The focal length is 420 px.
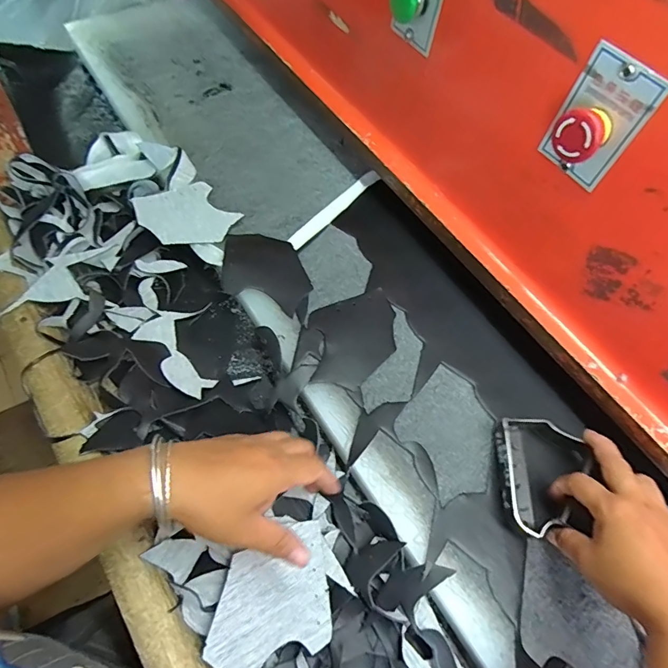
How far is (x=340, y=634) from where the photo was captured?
1.212 ft

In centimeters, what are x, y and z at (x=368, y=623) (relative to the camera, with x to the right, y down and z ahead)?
(3.1, 26.2, 38.0)

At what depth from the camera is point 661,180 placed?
304mm

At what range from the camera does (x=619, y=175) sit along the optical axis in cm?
32.7

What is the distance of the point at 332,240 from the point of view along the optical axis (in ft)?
1.818

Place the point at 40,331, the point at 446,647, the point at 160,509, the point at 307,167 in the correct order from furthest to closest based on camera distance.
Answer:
1. the point at 307,167
2. the point at 40,331
3. the point at 446,647
4. the point at 160,509

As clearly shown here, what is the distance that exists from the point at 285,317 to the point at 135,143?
33.3 centimetres

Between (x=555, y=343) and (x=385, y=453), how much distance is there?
0.692 feet

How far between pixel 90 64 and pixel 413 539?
2.754 ft

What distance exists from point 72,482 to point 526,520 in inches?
15.06

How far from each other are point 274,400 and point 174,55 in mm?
617

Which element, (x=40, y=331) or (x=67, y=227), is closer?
(x=40, y=331)

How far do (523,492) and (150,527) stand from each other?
0.350 metres

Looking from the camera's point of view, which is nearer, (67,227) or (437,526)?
(437,526)

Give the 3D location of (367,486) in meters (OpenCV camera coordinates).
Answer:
(0.033, 0.152, 0.419)

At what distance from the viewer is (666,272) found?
13.16 inches

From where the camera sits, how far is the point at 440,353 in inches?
19.24

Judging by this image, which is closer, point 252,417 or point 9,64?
point 252,417

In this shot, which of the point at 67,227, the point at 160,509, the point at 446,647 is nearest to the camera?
the point at 160,509

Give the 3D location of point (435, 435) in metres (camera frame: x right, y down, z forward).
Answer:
(0.107, 0.107, 0.446)

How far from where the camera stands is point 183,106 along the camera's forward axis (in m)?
0.651

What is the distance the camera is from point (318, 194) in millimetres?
583

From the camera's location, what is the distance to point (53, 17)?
821mm
